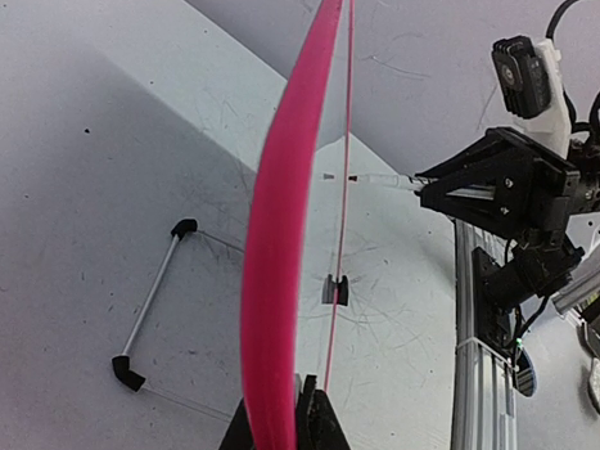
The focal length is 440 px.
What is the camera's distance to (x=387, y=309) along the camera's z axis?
18.64 inches

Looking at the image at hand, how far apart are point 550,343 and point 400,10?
62.6 cm

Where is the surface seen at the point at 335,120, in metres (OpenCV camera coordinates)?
(0.060, -0.171, 0.703)

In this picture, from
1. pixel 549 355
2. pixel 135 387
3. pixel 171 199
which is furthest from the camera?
pixel 549 355

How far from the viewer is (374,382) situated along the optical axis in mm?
395

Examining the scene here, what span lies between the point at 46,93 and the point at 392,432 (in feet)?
1.480

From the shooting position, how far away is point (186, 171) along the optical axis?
1.349 feet

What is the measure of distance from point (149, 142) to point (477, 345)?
0.453 m

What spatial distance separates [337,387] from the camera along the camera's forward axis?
14.39 inches

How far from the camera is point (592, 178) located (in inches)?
11.35

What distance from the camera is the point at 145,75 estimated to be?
0.458 meters

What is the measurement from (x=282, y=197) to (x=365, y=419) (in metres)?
0.361

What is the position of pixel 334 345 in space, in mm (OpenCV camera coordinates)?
(32, 111, 394)

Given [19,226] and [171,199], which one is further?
[171,199]

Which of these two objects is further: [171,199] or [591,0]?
[591,0]

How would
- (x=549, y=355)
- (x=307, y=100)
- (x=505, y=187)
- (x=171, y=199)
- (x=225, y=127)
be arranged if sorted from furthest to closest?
(x=549, y=355) > (x=225, y=127) > (x=171, y=199) > (x=505, y=187) > (x=307, y=100)

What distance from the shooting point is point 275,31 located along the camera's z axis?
26.06 inches

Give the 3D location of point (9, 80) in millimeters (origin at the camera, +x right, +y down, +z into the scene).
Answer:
(-271, -129, 329)

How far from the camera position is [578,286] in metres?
0.714

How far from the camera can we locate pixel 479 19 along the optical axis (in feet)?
1.876

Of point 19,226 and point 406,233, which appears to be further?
point 406,233

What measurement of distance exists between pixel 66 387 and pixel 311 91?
0.255 metres

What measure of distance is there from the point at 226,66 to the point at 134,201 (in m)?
0.306
